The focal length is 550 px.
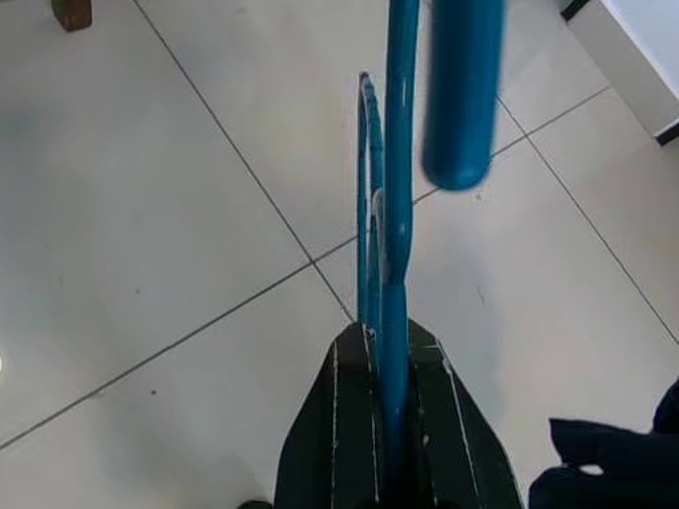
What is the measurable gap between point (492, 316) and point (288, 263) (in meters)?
0.37

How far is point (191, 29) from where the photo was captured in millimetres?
939

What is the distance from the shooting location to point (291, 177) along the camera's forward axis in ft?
2.99

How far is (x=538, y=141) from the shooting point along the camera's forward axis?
1.16 m

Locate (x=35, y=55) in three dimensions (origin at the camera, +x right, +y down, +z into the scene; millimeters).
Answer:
(-467, -306, 849)

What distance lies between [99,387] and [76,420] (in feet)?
0.15

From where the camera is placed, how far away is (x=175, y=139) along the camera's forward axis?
866mm

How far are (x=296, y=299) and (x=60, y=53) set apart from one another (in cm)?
53.0

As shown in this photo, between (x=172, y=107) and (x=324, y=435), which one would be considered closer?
(x=324, y=435)

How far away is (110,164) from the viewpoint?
32.52 inches

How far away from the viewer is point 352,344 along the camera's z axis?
8.7cm

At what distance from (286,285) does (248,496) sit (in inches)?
11.89

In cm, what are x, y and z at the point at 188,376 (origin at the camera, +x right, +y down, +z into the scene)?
(-20.6, 16.7, 74.8)

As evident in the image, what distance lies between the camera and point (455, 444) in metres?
0.07

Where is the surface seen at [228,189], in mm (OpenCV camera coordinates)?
(-174, -102, 868)

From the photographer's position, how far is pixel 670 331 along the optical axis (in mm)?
1119

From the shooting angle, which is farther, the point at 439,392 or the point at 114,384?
the point at 114,384

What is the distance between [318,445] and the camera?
0.07m

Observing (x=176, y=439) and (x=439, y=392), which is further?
(x=176, y=439)

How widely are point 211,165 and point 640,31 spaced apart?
3.358 feet
